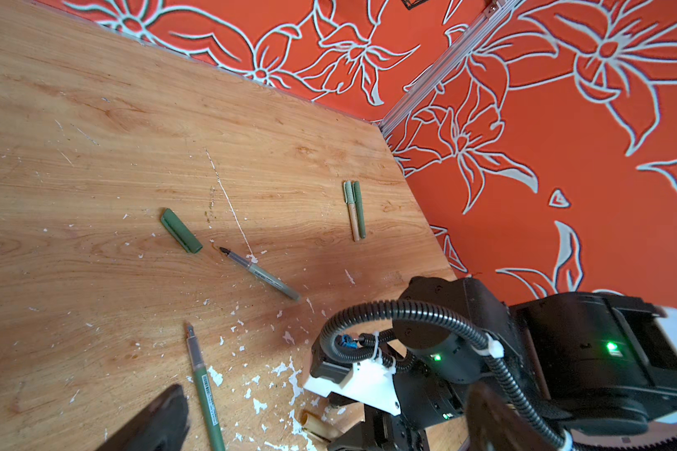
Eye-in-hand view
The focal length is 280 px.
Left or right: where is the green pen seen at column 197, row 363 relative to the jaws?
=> left
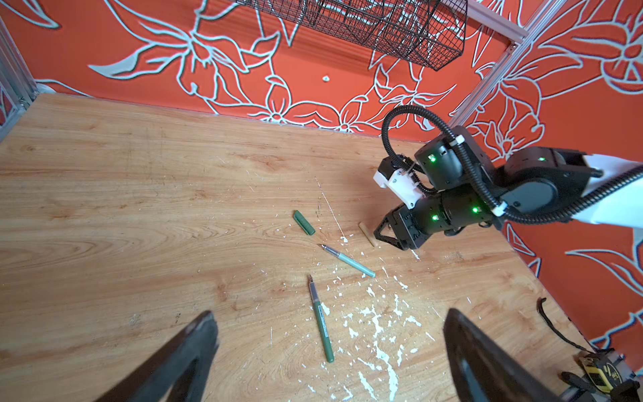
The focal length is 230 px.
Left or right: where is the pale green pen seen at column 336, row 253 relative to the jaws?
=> right
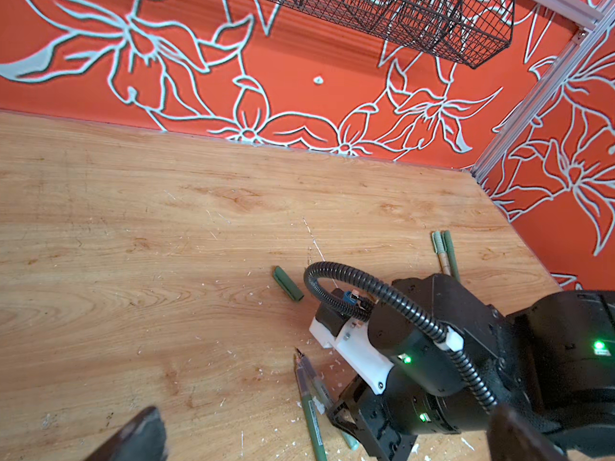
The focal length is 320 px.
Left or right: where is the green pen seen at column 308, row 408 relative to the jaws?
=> left
